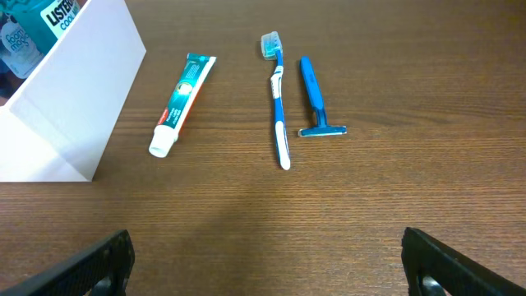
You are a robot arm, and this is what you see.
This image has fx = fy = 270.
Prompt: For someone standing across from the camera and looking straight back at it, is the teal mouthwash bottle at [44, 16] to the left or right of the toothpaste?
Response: right

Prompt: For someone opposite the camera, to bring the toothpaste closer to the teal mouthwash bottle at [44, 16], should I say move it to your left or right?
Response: right

